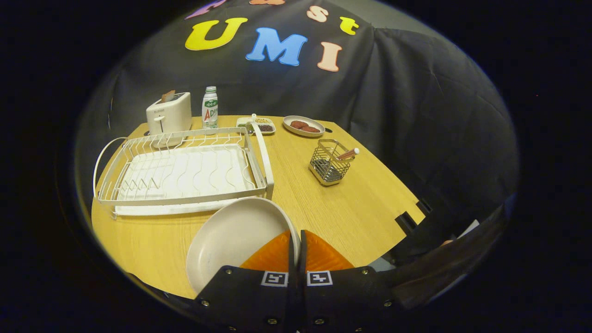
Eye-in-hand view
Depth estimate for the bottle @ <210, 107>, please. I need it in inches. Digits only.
14.6

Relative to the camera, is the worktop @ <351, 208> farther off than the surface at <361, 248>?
yes

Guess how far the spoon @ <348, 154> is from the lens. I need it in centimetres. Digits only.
29.0

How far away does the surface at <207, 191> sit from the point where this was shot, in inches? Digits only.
10.8

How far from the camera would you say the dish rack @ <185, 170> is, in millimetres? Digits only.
293

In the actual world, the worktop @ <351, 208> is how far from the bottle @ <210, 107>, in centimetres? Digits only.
52.3

